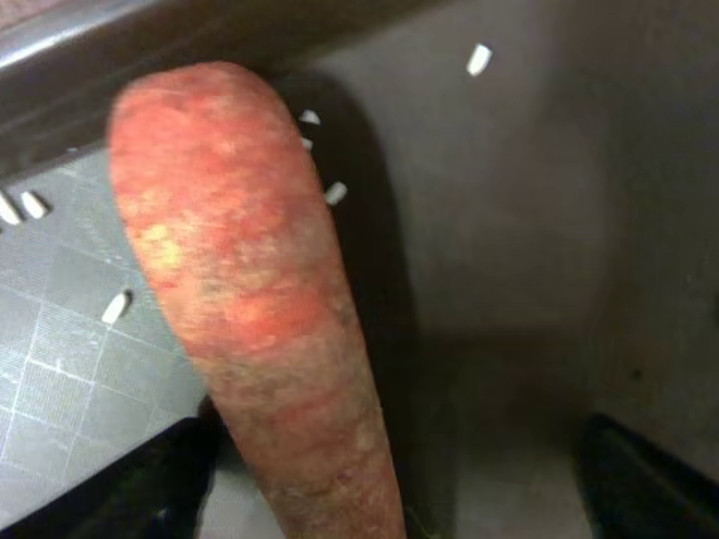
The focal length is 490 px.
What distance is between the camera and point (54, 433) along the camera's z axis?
0.10 m

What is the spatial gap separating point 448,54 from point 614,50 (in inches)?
1.02

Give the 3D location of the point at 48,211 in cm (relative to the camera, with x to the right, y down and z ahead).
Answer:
(-5.3, -1.0, 8.6)

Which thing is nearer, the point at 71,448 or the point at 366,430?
the point at 366,430

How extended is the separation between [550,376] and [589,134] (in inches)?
1.74

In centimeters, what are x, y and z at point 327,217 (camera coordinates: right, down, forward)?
(-0.4, -0.7, 6.8)

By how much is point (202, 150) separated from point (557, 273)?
0.06 m

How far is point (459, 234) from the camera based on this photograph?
8.3 cm

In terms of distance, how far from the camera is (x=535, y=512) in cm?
9.9

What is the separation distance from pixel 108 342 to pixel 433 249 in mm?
62

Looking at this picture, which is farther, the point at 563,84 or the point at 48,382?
the point at 48,382

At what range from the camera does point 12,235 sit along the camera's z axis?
8.7cm

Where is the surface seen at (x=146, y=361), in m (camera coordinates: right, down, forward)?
(-0.040, 0.017, 0.093)

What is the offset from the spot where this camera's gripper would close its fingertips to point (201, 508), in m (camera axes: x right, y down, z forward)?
(-0.036, 0.013, 0.002)

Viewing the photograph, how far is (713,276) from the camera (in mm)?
82

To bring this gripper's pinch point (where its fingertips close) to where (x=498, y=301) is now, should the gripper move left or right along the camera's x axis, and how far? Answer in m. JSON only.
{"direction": "right", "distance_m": 0.020}

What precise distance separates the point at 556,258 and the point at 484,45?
0.122 feet

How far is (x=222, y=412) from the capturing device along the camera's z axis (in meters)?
0.07

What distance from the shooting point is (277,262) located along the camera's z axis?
0.202 feet

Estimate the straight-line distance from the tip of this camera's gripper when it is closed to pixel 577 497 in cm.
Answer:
4.3

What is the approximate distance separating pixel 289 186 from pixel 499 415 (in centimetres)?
6.1

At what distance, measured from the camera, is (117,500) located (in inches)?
2.68

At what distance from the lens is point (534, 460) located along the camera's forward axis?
9.5 cm

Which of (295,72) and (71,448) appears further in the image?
(71,448)
